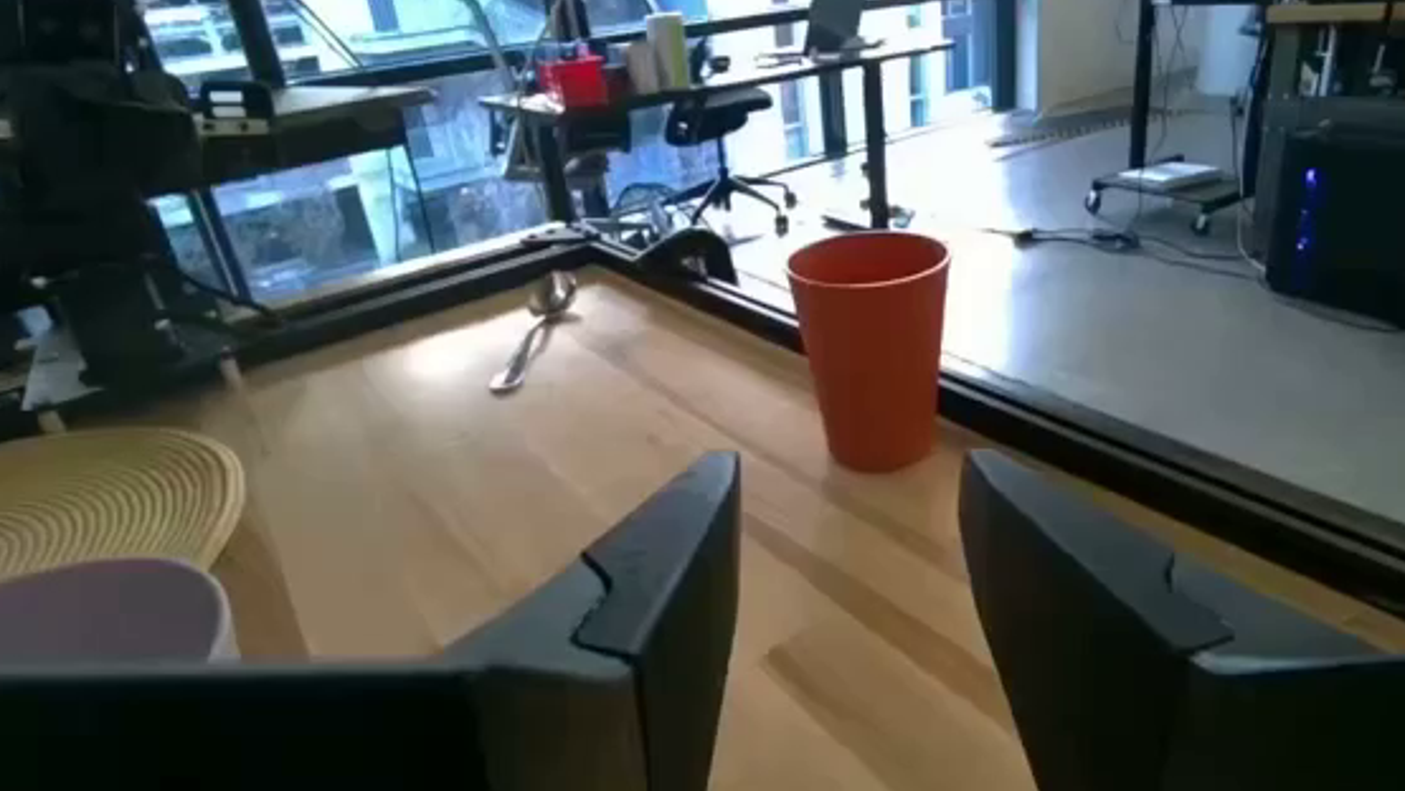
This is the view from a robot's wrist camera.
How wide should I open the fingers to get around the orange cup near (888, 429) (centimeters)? ~6.2 cm
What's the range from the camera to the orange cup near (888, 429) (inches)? ~15.8 in
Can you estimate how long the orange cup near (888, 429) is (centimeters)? ~11.9 cm
